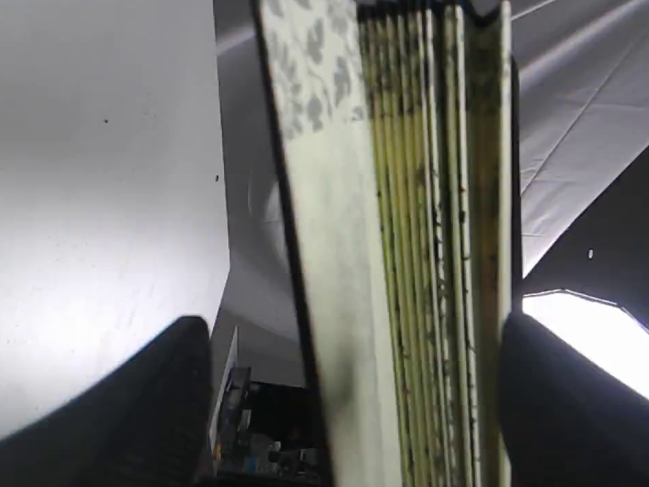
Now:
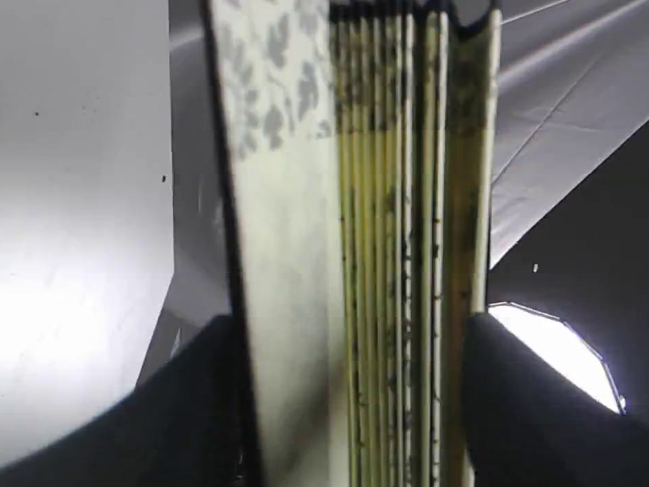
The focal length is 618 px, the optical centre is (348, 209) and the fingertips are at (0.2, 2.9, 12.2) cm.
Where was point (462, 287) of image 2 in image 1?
[490, 252]
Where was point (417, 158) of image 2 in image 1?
[442, 136]
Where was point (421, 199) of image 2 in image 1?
[448, 172]
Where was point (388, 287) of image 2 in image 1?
[422, 252]
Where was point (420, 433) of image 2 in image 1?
[458, 379]
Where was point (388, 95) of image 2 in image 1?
[413, 82]
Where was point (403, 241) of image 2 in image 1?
[434, 210]
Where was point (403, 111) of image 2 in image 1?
[428, 95]
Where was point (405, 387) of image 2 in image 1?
[442, 339]
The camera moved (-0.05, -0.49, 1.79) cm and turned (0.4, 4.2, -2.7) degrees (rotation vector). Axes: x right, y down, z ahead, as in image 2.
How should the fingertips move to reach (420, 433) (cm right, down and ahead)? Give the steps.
Match in image 1: (458, 379)
Lens distortion: small
Without the rotation = (458, 379) rotated by (-0.4, -4.2, 2.7) degrees = (404, 386)
Shift in y = 386 - 433 = -47 px
Pixels from centre = 386 - 209 = 177 px
Depth = (focal length * move down - pixels from centre * move ahead) / shift = (618 * (-0.49) - 177 * 1.79) / (-47) = (-302.82 - 316.83) / (-47) = -619.65 / (-47) = 13.2 cm
Right of the camera = (x - centre x) * depth / focal length = (420 - 348) * 13.2 / 618 = 1.5 cm
Down from the camera = (y - centre y) * depth / focal length = (433 - 209) * 13.2 / 618 = 4.8 cm
From the fingertips = (right, down, depth) - fingertips = (1.5, 4.8, 13.2) - (0.2, 2.9, 12.2) = (1.3, 1.9, 1.0) cm
Between the fingers? no
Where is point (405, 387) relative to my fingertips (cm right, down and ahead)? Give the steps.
Match in image 1: (442, 339)
Lens distortion: small
Without the rotation = (442, 339) rotated by (-0.4, -4.2, 2.7) degrees = (390, 346)
Shift in y = 346 - 387 = -41 px
Pixels from centre = 346 - 209 = 137 px
Depth = (focal length * move down - pixels from centre * move ahead) / shift = (618 * (-0.49) - 137 * 1.79) / (-41) = (-302.82 - 245.23) / (-41) = -548.05 / (-41) = 13.4 cm
Right of the camera = (x - centre x) * depth / focal length = (405 - 348) * 13.4 / 618 = 1.2 cm
Down from the camera = (y - centre y) * depth / focal length = (387 - 209) * 13.4 / 618 = 3.9 cm
From the fingertips = (right, down, depth) - fingertips = (1.2, 3.9, 13.4) - (0.2, 2.9, 12.2) = (1.0, 1.0, 1.2) cm
Between the fingers? maybe
